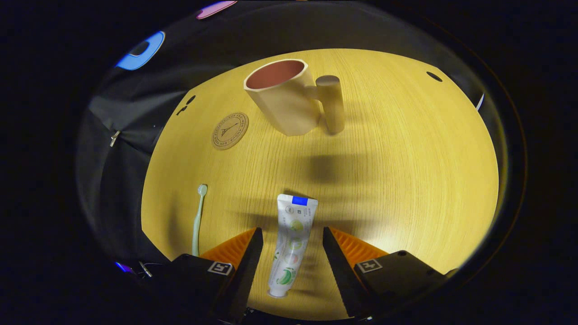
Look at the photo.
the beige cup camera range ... 6 in.
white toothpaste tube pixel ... (291, 246)
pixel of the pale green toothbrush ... (196, 219)
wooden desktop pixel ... (406, 180)
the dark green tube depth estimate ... No dark green tube in view.
